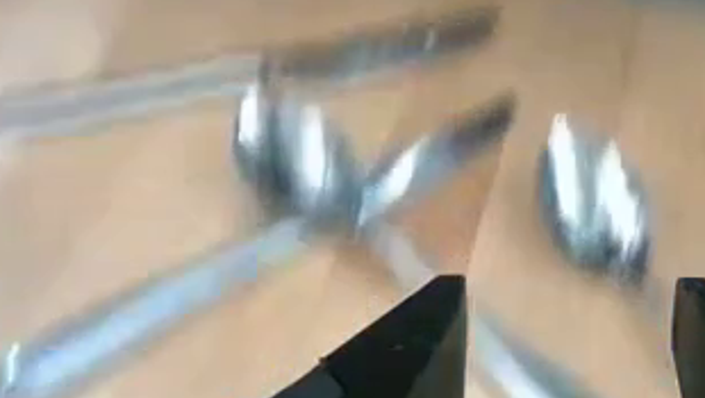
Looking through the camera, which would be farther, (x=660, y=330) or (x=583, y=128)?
(x=583, y=128)

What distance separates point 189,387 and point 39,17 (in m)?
0.220

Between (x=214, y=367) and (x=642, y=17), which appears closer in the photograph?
(x=214, y=367)

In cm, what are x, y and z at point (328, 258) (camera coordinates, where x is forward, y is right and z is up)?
(27.3, -0.7, -2.1)

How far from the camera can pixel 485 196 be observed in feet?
0.934

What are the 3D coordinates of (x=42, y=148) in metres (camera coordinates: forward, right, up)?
(0.320, -0.122, 0.020)

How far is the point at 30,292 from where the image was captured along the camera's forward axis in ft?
0.906

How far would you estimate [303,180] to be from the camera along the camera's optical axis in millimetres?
272

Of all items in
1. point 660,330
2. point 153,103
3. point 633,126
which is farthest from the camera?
point 153,103

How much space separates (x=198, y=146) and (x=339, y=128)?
0.057 m

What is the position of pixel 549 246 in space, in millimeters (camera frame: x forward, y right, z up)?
(267, 73, -18)

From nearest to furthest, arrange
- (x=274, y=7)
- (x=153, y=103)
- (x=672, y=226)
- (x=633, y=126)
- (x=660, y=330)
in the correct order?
1. (x=660, y=330)
2. (x=672, y=226)
3. (x=633, y=126)
4. (x=153, y=103)
5. (x=274, y=7)

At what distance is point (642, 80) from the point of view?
0.320 meters

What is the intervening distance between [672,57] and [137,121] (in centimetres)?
24.1

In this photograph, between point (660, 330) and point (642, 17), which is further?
point (642, 17)

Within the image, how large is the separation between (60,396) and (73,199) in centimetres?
8.2

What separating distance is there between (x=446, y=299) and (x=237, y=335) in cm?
17.2

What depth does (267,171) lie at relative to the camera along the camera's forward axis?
274mm

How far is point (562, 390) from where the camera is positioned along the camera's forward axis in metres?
0.230

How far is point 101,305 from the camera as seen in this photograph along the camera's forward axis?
0.270 meters

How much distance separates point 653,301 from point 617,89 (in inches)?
4.36

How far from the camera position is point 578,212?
25.3 cm

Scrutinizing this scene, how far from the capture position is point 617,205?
25.3cm
